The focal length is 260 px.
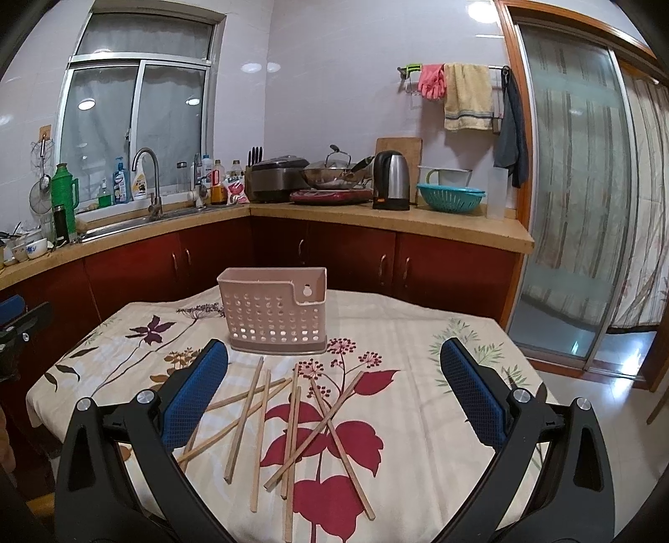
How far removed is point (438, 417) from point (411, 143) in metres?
1.23

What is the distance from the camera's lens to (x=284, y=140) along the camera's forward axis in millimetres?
1637

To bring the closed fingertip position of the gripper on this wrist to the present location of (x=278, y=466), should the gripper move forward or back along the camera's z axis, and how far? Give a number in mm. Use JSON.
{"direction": "forward", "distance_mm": 108}

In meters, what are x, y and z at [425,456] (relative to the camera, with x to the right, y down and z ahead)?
(0.113, 0.233, 0.245)

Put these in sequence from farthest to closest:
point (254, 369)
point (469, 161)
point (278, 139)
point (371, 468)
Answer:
point (278, 139), point (469, 161), point (254, 369), point (371, 468)

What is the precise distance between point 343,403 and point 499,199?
0.94m

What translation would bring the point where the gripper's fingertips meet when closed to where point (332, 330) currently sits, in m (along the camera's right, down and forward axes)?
(-0.007, 0.092, 0.407)

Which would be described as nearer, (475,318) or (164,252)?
(475,318)

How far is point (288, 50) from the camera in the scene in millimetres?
1387

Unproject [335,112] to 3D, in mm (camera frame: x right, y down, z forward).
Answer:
(2, -951, 1365)

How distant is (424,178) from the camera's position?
1.05m

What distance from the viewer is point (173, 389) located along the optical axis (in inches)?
2.75

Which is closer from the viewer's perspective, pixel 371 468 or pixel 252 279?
pixel 371 468

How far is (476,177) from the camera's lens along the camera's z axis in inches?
41.11

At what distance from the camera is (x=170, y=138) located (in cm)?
129.4

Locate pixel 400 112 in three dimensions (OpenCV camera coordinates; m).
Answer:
(0.347, -0.829, 1.155)

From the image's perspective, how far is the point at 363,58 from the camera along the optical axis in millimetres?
1142

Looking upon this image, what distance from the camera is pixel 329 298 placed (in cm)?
71.1

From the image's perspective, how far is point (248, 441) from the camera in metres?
0.27

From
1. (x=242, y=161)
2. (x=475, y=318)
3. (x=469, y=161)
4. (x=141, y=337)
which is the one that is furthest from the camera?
(x=242, y=161)

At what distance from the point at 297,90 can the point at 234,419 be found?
1.86m

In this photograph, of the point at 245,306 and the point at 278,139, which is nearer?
the point at 245,306

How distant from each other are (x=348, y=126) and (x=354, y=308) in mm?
1164

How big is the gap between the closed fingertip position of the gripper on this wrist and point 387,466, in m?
0.23

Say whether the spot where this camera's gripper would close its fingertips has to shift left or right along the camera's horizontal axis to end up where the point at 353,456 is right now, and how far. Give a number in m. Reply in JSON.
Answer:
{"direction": "right", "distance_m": 0.022}

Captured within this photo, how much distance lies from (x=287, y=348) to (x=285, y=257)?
27.06 inches

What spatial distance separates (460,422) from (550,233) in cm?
134.9
